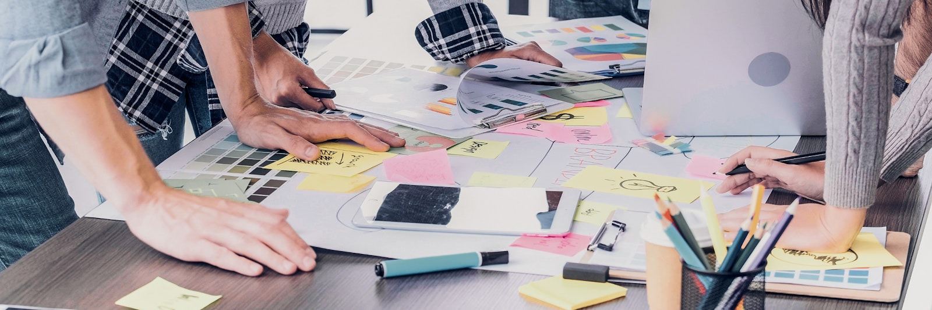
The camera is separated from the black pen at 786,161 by 1220 mm.
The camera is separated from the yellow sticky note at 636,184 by 1258 mm.
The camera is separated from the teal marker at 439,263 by 1072 mm.
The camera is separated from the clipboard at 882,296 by 1003 mm.
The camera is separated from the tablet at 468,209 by 1186 mm.
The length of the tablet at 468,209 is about 232 mm.
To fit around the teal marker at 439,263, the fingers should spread 14 mm.
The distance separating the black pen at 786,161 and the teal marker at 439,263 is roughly 422 mm.
